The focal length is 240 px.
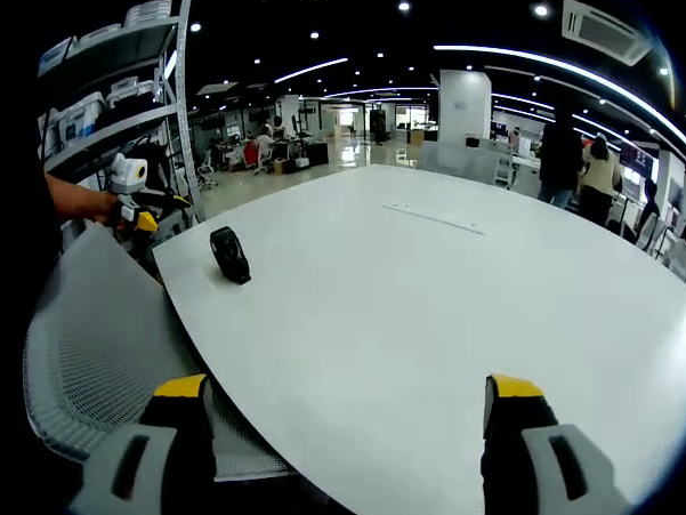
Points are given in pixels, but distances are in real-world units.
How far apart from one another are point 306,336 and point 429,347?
0.155m

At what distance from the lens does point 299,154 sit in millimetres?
4690

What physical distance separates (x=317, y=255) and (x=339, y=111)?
595.4 cm

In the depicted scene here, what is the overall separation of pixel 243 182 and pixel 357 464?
491.7 centimetres

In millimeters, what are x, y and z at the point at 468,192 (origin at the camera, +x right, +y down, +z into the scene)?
(476, -253, 811)

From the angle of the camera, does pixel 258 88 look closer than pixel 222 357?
No

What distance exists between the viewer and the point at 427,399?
0.679ft

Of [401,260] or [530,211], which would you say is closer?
[401,260]

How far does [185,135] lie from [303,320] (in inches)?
44.06

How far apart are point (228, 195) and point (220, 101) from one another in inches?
139.72

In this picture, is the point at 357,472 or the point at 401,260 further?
the point at 401,260

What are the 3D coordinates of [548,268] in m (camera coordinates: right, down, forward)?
(0.436, 0.019, 0.377)

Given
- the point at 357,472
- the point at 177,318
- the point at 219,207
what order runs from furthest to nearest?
the point at 219,207, the point at 177,318, the point at 357,472

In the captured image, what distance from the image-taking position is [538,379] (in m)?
0.192

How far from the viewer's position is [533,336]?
0.248 meters

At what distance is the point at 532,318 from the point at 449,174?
1.047 meters

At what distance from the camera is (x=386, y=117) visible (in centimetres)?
490.7

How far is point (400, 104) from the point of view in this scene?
4.833 m

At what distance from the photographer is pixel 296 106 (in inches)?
204.48

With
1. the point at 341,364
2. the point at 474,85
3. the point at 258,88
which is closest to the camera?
the point at 341,364

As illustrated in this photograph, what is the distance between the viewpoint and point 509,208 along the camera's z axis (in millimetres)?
675

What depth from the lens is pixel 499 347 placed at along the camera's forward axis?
246mm

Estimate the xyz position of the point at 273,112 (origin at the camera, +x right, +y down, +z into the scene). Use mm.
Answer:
(-1816, -3757, 5264)
